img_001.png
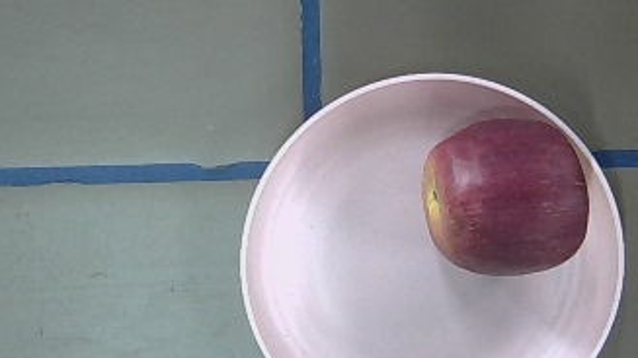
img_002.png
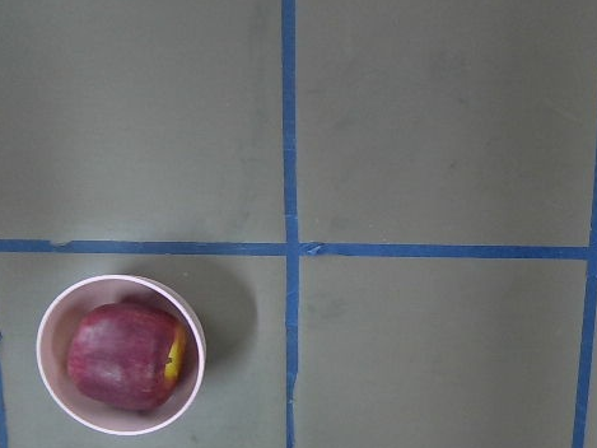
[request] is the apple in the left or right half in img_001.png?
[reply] Right
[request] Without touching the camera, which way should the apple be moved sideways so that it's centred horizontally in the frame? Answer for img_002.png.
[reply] Right
